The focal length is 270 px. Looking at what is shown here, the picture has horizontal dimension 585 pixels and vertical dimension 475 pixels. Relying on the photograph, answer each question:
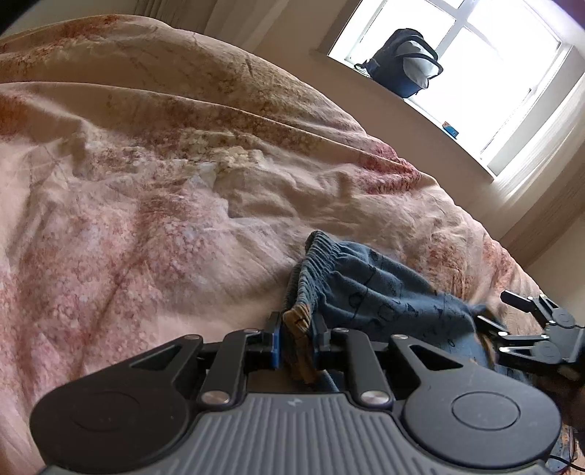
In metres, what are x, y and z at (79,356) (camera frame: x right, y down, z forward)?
(-0.103, 0.049, 0.091)

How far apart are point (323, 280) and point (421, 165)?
1556mm

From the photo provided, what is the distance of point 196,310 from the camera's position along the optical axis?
143 millimetres

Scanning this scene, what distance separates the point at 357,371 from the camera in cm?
6.9

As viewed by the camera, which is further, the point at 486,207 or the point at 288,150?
the point at 486,207

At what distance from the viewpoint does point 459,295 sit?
26.7cm

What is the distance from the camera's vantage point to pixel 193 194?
0.19 metres

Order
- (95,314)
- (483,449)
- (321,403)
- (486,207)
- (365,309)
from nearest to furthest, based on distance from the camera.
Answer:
(483,449) → (321,403) → (95,314) → (365,309) → (486,207)

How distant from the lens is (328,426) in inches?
2.00

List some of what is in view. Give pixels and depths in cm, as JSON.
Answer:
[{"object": "backpack", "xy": [406, 69], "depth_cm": 117.4}, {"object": "rumpled matt floral bedspread", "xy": [146, 219], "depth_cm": 15.7}]

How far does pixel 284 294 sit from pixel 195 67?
276mm

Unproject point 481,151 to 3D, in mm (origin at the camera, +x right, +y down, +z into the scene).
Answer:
(1548, -846, 1760)

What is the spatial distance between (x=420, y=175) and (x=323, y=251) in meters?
0.29

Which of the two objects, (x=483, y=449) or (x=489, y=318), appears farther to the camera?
(x=489, y=318)

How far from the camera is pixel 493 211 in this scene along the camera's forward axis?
1306mm

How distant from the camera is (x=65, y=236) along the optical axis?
11.7 centimetres

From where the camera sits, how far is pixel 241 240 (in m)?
0.18

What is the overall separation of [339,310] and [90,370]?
14.1 cm
